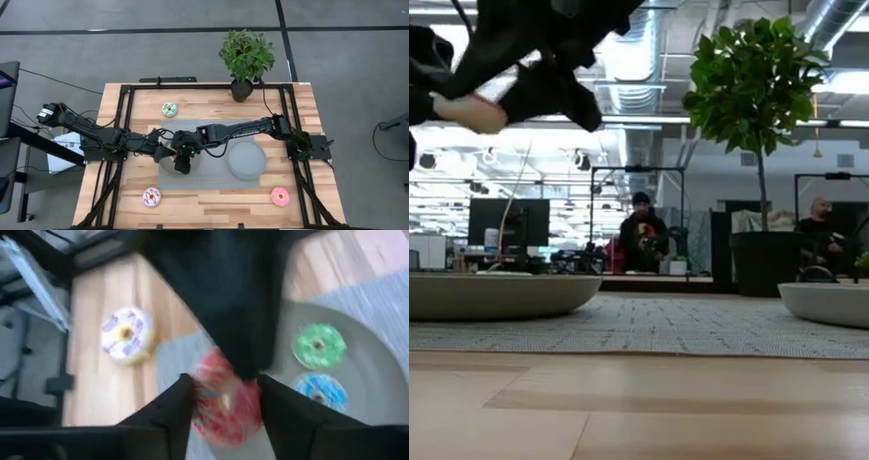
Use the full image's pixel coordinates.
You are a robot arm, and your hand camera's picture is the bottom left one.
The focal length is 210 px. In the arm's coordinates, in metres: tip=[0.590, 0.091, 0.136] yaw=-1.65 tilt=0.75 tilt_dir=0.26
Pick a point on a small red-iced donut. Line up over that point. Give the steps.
Small red-iced donut: pixel (223, 402)
Where the gripper would land: (225, 381)
Error right in the image ≈ 0.001 m
Error up in the image ≈ -0.011 m
Image right, in the arm's axes = (cos(yaw), sin(yaw)) = (cos(-1.65), sin(-1.65)) = (-0.079, -0.997)
Image up, in the arm's axes = (-sin(yaw), cos(yaw)) = (0.997, -0.079)
Move = error right · image right + error up · image up = 0.001 · (-0.079, -0.997) + (-0.011) · (0.997, -0.079) = (-0.011, 0.000) m
New position = tip + move = (0.590, 0.091) + (-0.011, 0.000) = (0.579, 0.091) m
Length of the move = √((-0.011)² + 0.000²) = 0.011 m
Lined up before the move (within 0.02 m)? 0.011 < 0.02, so yes
